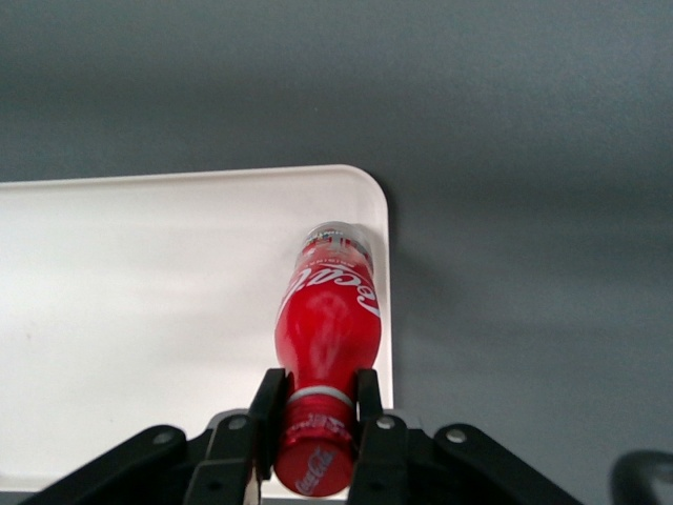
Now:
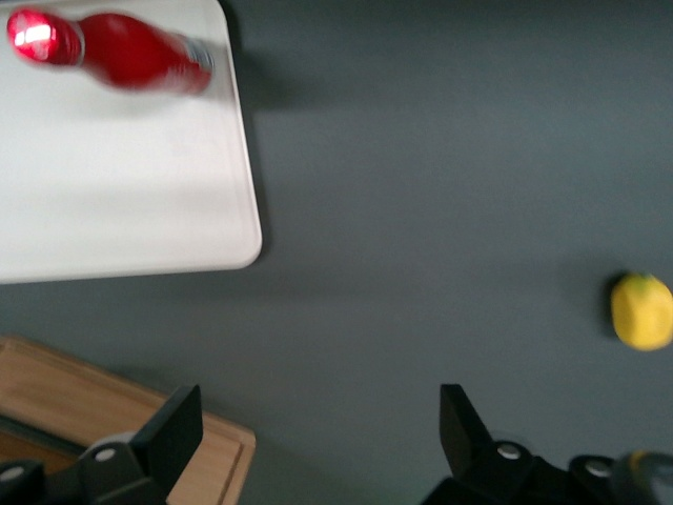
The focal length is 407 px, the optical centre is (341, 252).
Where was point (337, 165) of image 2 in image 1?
[502, 383]
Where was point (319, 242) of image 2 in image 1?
hidden
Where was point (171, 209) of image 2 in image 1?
hidden
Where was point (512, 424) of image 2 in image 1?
out of view
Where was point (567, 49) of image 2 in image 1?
out of view
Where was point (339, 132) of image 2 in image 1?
[510, 344]
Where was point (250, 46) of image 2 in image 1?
[410, 239]
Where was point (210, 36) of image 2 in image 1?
[362, 225]
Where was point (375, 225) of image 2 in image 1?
[545, 459]
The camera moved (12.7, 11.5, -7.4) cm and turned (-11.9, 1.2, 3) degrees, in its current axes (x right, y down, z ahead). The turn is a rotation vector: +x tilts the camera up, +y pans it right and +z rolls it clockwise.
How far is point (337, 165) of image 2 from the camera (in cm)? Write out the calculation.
In image 1: (502, 383)
Lens distortion: small
Without the rotation = (502, 383) rotated by (11.9, -1.2, -3) degrees = (490, 286)
Disparity in x = 490 - 337 = 153 px
Pixels from centre = 490 - 341 = 149 px
Depth = (focal length * move right - pixels from centre * move ahead) / disparity = (407 * 12.7 - 149 * (-7.4)) / 153 = (5168.9 - (-1102.6)) / 153 = 6271.5 / 153 = 41.0 cm
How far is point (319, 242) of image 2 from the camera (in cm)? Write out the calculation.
In image 1: hidden, so can't triangulate
Estimated depth ~ 43.3 cm
